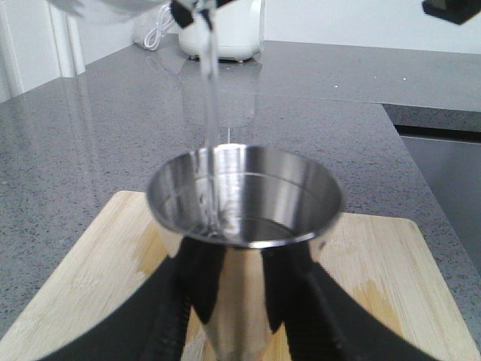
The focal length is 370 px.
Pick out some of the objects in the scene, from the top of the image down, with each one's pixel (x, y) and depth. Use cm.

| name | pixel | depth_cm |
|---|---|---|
| white power cord | [164, 19] | 100.1 |
| wooden cutting board | [386, 265] | 28.3 |

